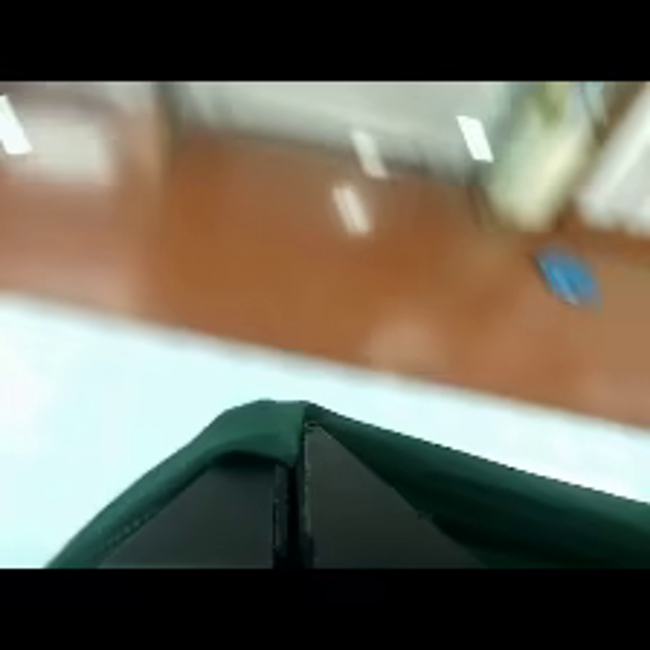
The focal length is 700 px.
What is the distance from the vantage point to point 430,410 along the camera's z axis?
87.8cm

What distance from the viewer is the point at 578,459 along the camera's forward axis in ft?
2.872
